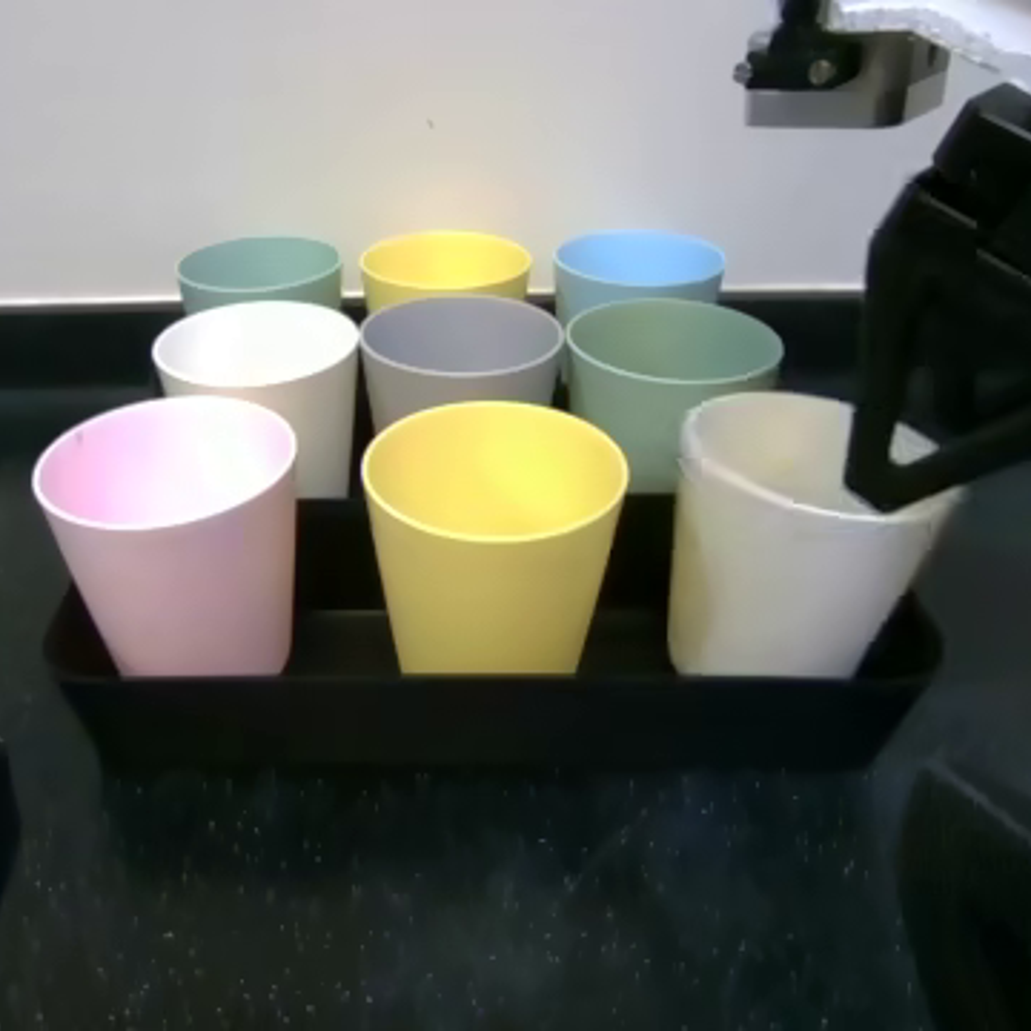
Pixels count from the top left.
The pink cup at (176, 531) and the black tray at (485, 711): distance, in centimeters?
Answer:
approx. 10.0 centimeters
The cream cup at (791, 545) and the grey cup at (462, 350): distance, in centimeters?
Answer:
approx. 17.0 centimeters
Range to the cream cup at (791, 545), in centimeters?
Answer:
approx. 23.9 centimeters
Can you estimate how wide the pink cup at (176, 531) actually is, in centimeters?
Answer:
approx. 6.7 centimeters
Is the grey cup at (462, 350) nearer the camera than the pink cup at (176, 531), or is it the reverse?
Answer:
the pink cup
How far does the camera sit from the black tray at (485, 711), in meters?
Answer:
approx. 0.265 meters
